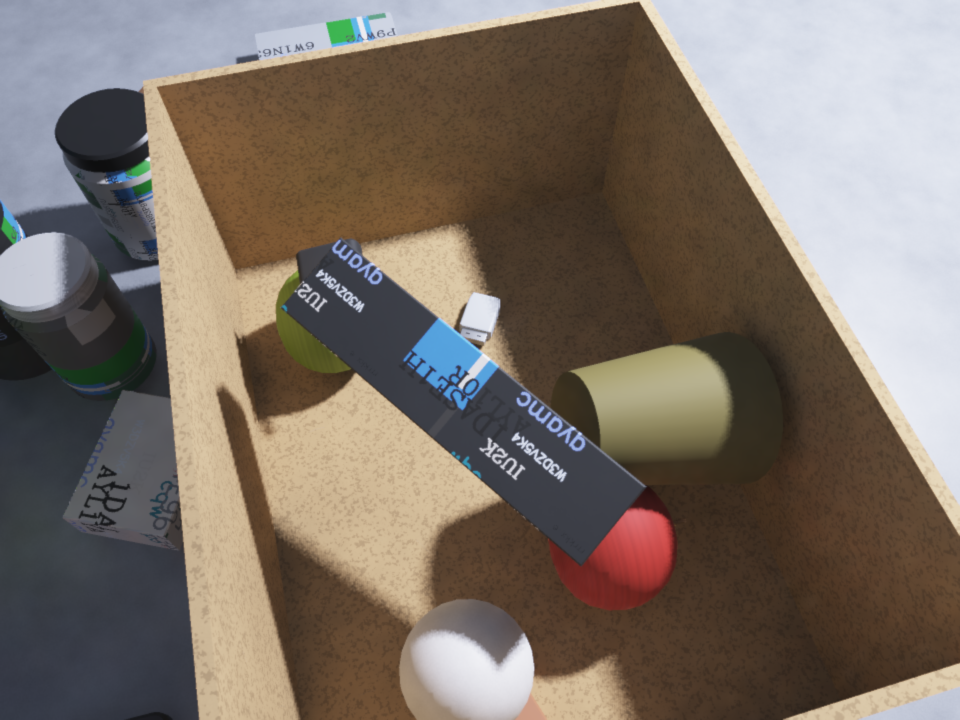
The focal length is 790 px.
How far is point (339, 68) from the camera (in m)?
0.463
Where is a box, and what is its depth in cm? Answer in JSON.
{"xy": [464, 402], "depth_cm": 36.2}
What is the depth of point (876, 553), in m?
0.370
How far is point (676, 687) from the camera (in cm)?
43.9
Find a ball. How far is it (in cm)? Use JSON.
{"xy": [466, 664], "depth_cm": 36.6}
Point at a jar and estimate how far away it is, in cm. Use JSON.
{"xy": [113, 165], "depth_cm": 50.7}
